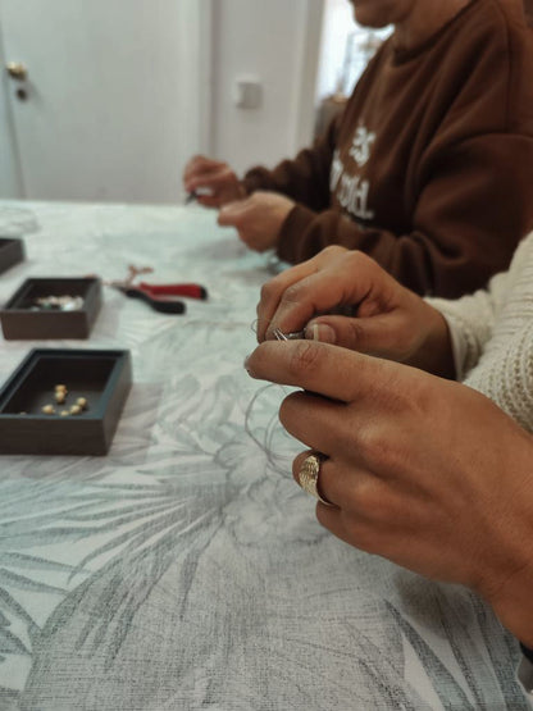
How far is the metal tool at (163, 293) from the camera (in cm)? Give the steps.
Edge pixels: (107, 284), (207, 298)
Actual size parallel to the image plane ≈ 14.4 cm
Apparent size = √((207 - 107)² + (298 - 284)²) = 101 px
Focal length ≈ 500 px
Distance from the camera = focal length · actual size / apparent size = 500 · 14.4 / 101 = 71.3 cm
